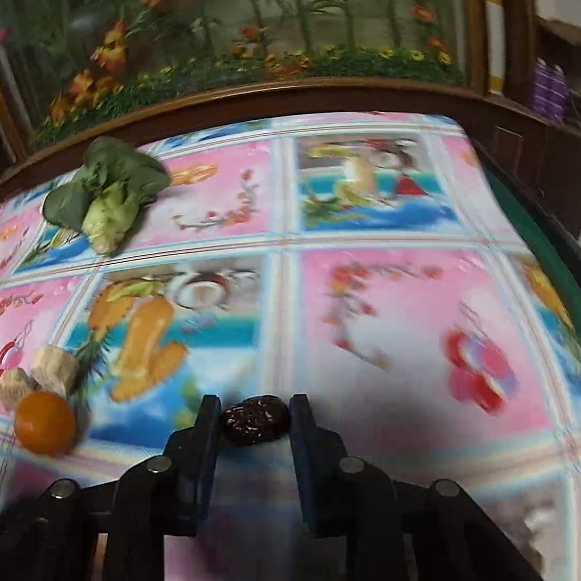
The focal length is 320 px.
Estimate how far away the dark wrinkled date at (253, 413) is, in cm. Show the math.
True span ≈ 1.7 cm
Endpoints: (250, 397), (260, 443)
Apparent span = sqrt((260 - 250)^2 + (443 - 397)^2) = 47 px
Distance from the camera = focal length * true span / apparent span = 320 * 1.7 / 47 = 11.6 cm
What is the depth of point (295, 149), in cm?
24.3
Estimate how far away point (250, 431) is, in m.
0.112
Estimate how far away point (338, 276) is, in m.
0.166
